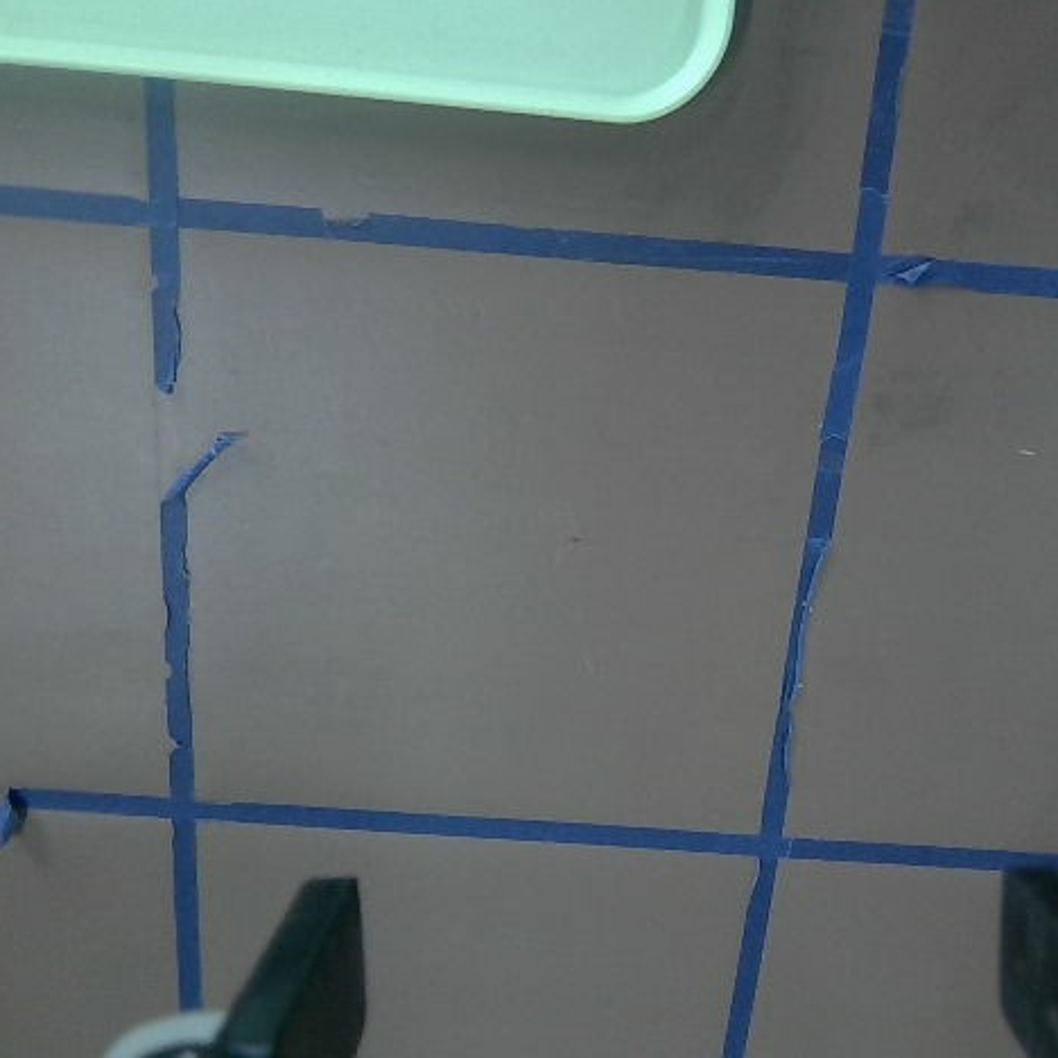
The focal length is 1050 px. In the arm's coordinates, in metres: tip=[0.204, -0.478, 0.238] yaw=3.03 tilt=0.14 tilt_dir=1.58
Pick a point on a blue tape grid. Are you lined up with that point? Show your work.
Blue tape grid: at (168, 211)
Spot straight below the gripper: (621, 517)
Offset right in the image ≈ -0.155 m
Offset up in the image ≈ 0.114 m
Image right, in the arm's axes = (cos(yaw), sin(yaw)) = (cos(3.03), sin(3.03)) = (-0.994, 0.111)
Image up, in the arm's axes = (-sin(yaw), cos(yaw)) = (-0.111, -0.994)
Move = offset right × image right + offset up × image up = -0.155 × (-0.994, 0.111) + 0.114 × (-0.111, -0.994) = (0.141, -0.131) m
Goal = tip + move = (0.204, -0.478) + (0.141, -0.131) = (0.345, -0.609) m
Length of the move = √(0.141² + (-0.131)²) = 0.192 m
Lined up (within 0.02 m)? 0.192 ≥ 0.02, so no
